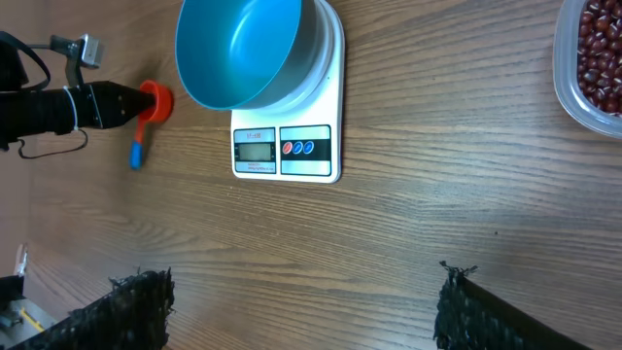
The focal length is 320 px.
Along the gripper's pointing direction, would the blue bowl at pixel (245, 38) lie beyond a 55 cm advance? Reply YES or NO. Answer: NO.
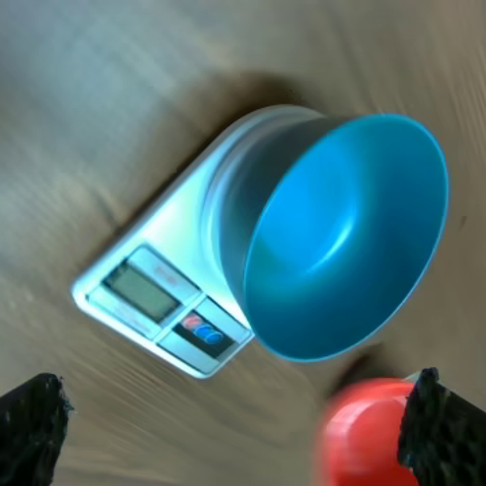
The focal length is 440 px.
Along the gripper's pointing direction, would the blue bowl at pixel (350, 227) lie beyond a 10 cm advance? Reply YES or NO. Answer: YES.
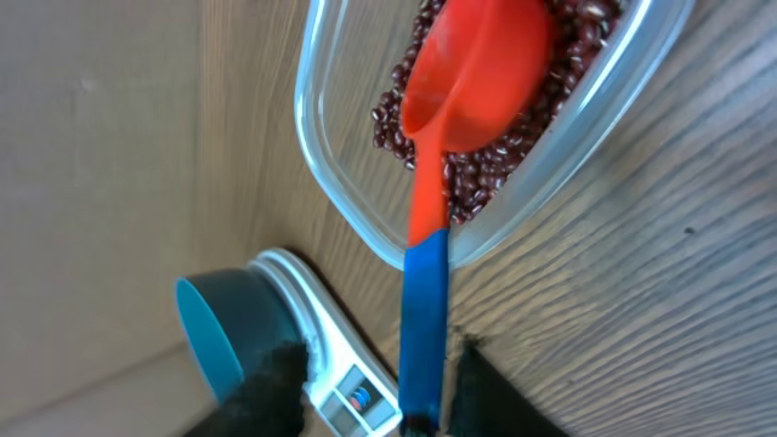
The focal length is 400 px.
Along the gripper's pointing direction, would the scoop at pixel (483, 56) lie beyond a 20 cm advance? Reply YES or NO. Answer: NO.
